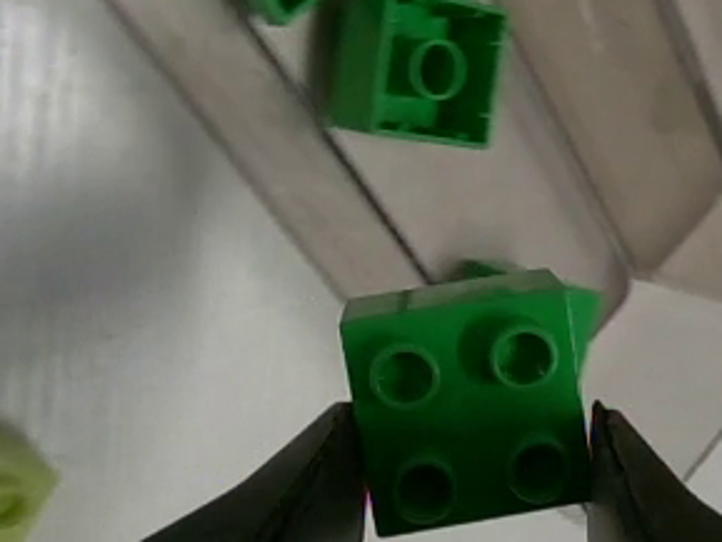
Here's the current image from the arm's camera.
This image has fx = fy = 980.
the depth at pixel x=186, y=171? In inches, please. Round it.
9 in.

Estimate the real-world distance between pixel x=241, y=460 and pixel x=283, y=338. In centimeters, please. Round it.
3 cm.

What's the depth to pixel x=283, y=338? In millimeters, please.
236 mm.

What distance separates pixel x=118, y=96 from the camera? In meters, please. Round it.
0.21 m.

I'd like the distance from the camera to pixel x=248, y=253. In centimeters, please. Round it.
23 cm.

